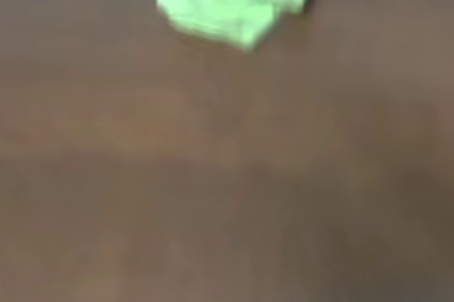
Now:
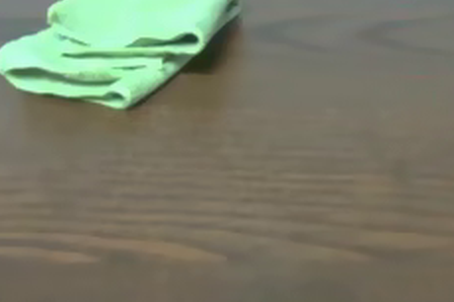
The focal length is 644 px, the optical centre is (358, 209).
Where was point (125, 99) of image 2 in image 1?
[250, 42]
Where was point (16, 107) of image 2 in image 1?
[176, 37]
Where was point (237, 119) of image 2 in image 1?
[323, 59]
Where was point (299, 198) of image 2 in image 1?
[361, 129]
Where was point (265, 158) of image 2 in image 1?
[341, 95]
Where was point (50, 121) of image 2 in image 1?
[200, 53]
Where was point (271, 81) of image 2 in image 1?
[347, 24]
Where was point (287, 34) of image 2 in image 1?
out of view
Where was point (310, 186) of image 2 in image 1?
[369, 120]
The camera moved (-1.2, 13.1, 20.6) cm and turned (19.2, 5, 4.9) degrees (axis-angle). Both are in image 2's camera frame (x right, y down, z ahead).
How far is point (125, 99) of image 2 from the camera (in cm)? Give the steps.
Match in image 1: (250, 42)
Lens distortion: small
Corrected for the turn = (250, 42) rotated by (-19.2, -5, -4.9) degrees = (190, 272)
Parallax in y = 272 - 99 = 173 px
Pixels from centre = 272 - 209 = 63 px
Depth = (focal length * move down - pixels from centre * move ahead) / parallax = (644 * 13.1 - 63 * 20.6) / 173 = (8436.4 - 1297.8) / 173 = 7138.6 / 173 = 41.3 cm
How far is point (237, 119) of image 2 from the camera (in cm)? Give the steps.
Match in image 1: (323, 59)
Lens distortion: small
Corrected for the turn = (323, 59) rotated by (-19.2, -5, -4.9) degrees = (264, 283)
Parallax in y = 283 - 119 = 164 px
Pixels from centre = 283 - 209 = 74 px
Depth = (focal length * move down - pixels from centre * move ahead) / parallax = (644 * 13.1 - 74 * 20.6) / 164 = (8436.4 - 1524.4) / 164 = 6912 / 164 = 42.1 cm
